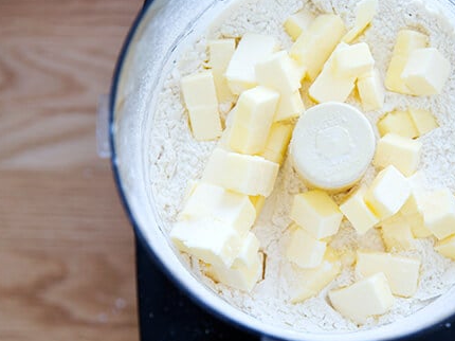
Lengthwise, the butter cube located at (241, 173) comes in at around 1.3 in.
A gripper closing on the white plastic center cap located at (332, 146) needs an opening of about 1.7 in.
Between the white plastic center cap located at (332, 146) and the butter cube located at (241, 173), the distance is 1.8 in.
